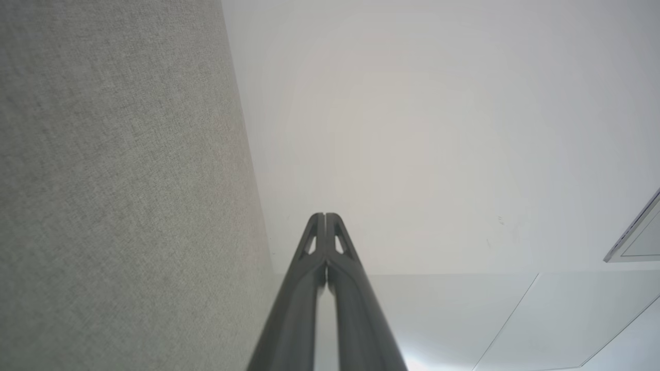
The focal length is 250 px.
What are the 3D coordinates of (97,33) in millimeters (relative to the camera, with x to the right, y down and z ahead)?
(-137, -84, 141)

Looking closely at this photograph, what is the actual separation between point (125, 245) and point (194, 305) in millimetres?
110

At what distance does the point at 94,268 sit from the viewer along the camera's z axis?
140 millimetres

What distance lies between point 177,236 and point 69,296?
8.8 cm

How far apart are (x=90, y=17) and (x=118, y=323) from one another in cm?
18.8

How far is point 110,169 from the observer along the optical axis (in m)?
0.151

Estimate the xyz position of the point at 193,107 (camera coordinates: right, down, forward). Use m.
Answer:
(-0.132, -0.065, 0.240)

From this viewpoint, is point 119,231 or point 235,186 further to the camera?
point 235,186

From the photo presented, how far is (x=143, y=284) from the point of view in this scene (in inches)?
6.92

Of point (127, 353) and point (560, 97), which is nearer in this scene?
point (127, 353)

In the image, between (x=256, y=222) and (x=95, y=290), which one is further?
(x=256, y=222)

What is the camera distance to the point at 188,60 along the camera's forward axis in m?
0.235

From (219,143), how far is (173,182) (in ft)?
0.312

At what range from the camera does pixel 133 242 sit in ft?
0.549

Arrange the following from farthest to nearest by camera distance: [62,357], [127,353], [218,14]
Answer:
[218,14], [127,353], [62,357]

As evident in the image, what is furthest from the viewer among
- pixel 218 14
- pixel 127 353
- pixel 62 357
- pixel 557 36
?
pixel 557 36

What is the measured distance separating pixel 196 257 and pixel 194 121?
0.431 ft

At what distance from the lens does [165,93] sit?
20.2cm

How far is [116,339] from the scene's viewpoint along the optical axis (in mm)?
155

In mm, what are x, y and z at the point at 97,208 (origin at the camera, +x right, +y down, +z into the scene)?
(-136, 19, 142)

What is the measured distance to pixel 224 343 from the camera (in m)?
0.301

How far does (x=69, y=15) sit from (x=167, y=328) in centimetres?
22.5

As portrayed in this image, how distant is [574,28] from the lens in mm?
415
